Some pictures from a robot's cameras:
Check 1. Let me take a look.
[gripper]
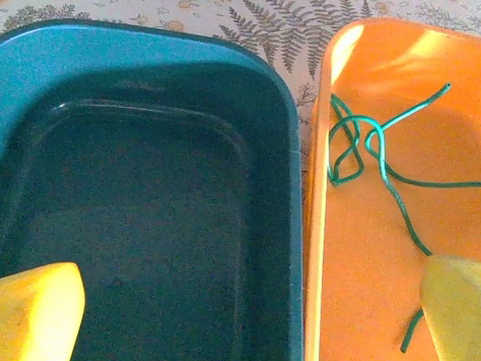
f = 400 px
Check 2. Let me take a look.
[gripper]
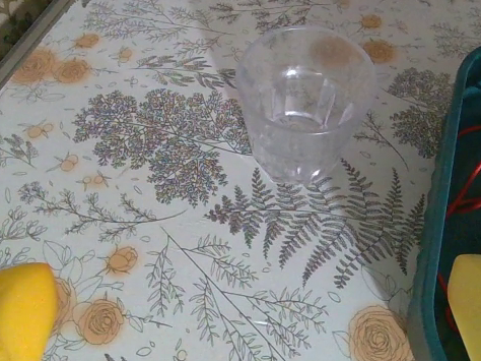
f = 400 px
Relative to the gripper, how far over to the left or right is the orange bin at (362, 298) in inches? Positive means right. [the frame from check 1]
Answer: 2.6
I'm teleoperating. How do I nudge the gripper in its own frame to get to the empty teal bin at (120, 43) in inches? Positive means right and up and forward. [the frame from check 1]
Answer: -2.7, 0.9, 5.7
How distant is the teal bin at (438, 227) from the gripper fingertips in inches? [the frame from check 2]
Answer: 6.0
